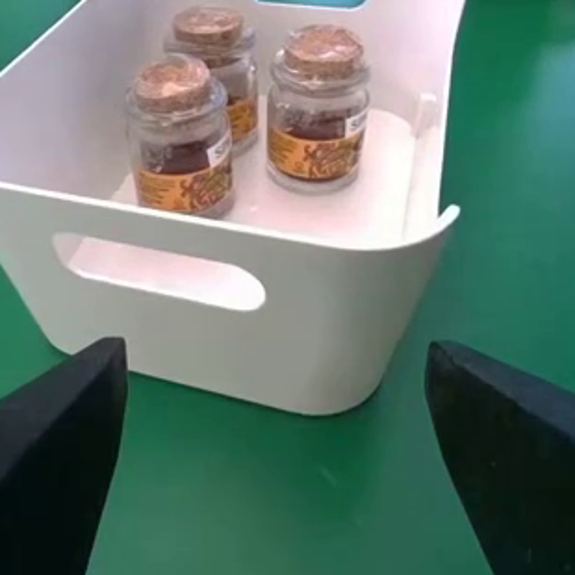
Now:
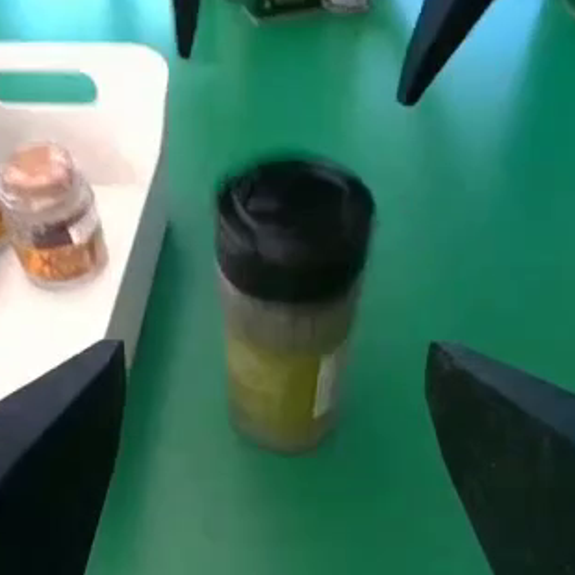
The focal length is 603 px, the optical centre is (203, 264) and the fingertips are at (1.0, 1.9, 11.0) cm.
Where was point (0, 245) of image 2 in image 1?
[250, 141]
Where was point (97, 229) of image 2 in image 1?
[362, 134]
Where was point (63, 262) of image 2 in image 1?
[328, 158]
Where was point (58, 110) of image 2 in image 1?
[322, 11]
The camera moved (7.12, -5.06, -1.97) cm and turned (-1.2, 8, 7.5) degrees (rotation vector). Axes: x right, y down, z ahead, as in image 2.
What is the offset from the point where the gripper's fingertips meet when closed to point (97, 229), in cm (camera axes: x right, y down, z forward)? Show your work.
In image 1: (362, 134)
Lens distortion: small
Without the rotation = (362, 134) rotated by (1.2, -8, -7.5) degrees = (257, 110)
Parallax in x = 257 − 97 = 160 px
Pixels from centre = 257 − 203 = 54 px
Depth = (focal length × move right − pixels from centre × move ahead) / parallax = (603 × 7.12 − 54 × (-1.97)) / 160 = (4293.36 − (-106.38)) / 160 = 4399.74 / 160 = 27.5 cm
Right of the camera = (x − centre x) × depth / focal length = (97 − 203) × 27.5 / 603 = -4.8 cm
Down from the camera = (y − centre y) × depth / focal length = (229 − 264) × 27.5 / 603 = -1.6 cm
Offset = (right, down, depth) − fingertips = (-4.8, -1.6, 27.5) − (1.0, 1.9, 11.0) = (-5.8, -3.5, 16.5) cm
Would the fingertips close on that exact spot? no
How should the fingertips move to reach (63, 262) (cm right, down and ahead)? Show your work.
In image 1: (328, 158)
Lens distortion: small
Without the rotation = (328, 158) rotated by (1.2, -8, -7.5) degrees = (227, 137)
Parallax in x = 227 − 63 = 164 px
Pixels from centre = 227 − 203 = 24 px
Depth = (focal length × move right − pixels from centre × move ahead) / parallax = (603 × 7.12 − 24 × (-1.97)) / 164 = (4293.36 − (-47.28)) / 164 = 4340.64 / 164 = 26.5 cm
Right of the camera = (x − centre x) × depth / focal length = (63 − 203) × 26.5 / 603 = -6.2 cm
Down from the camera = (y − centre y) × depth / focal length = (262 − 264) × 26.5 / 603 = -0.1 cm
Offset = (right, down, depth) − fingertips = (-6.2, -0.1, 26.5) − (1.0, 1.9, 11.0) = (-7.2, -2.0, 15.5) cm
Would the fingertips close on that exact spot? no
